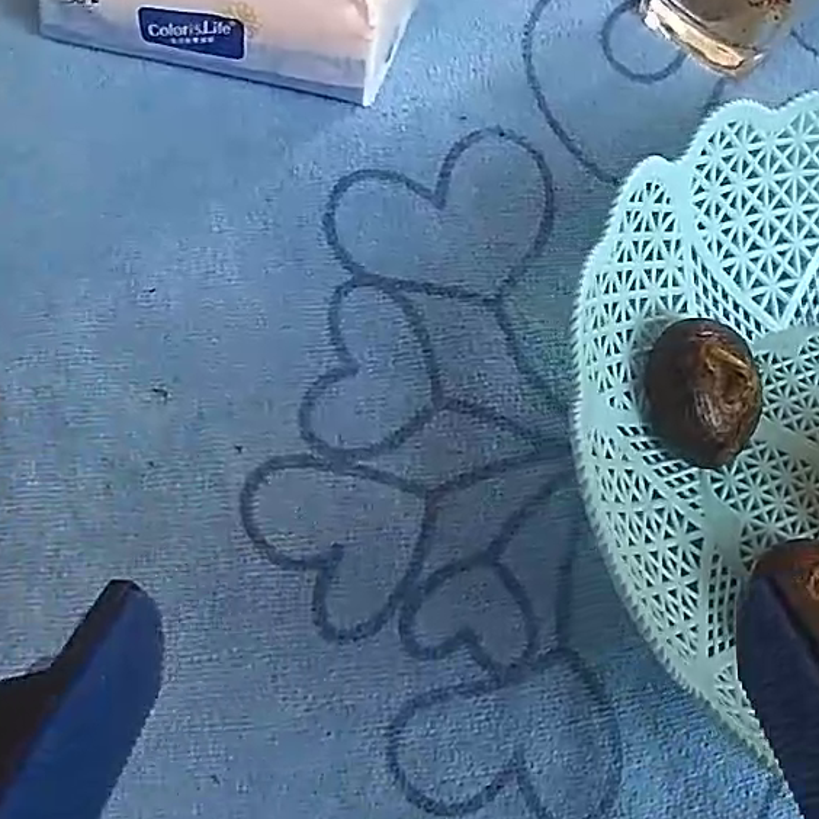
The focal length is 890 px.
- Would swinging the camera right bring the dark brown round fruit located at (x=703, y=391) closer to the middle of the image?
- Yes
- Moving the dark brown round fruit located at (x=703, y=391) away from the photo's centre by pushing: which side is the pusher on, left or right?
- Left
